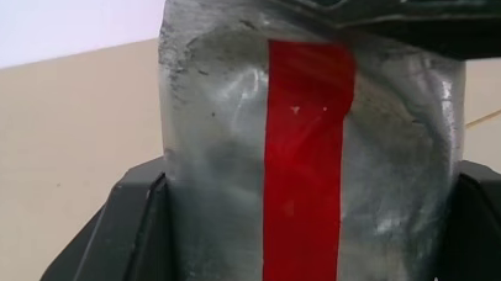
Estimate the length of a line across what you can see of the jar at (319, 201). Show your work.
Physical size ≈ 4.4 cm
Endpoints: (170, 198), (446, 204)
Apparent size = √((446 - 170)² + (204 - 198)²) = 276 px
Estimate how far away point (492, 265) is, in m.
0.070
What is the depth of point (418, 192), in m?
0.073
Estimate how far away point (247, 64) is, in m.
0.068
